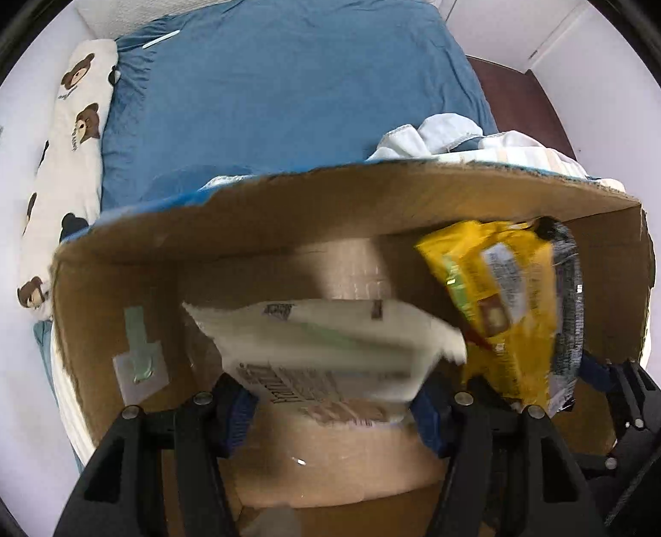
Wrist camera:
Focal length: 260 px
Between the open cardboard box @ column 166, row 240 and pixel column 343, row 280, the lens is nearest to the open cardboard box @ column 166, row 240.
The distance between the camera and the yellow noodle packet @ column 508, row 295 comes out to 110 millimeters.
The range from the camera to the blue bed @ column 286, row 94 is 556 millimeters.
